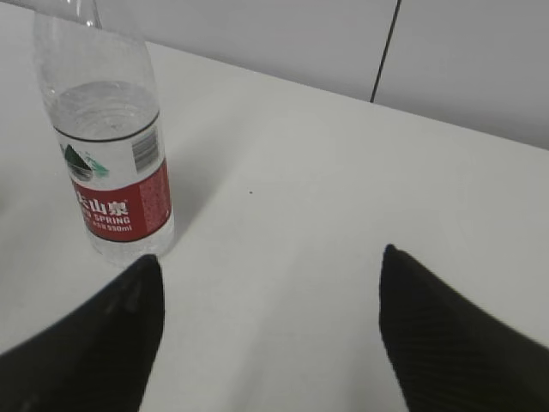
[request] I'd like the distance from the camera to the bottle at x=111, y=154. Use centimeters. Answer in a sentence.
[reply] The camera is separated from the bottle at x=111, y=154 by 24.9 centimeters.
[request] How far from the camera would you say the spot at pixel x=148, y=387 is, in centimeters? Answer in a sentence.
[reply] In camera coordinates, the spot at pixel x=148, y=387 has a depth of 26.3 centimeters.
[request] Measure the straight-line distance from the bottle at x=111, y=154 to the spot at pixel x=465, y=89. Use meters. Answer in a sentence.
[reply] The spot at pixel x=465, y=89 lies at a distance from the bottle at x=111, y=154 of about 0.423 meters.
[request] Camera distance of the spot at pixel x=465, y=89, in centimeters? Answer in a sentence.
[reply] The z-distance from the camera to the spot at pixel x=465, y=89 is 50.5 centimeters.
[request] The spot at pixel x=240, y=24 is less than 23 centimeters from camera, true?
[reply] nope
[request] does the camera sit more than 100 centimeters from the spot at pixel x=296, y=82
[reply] nope
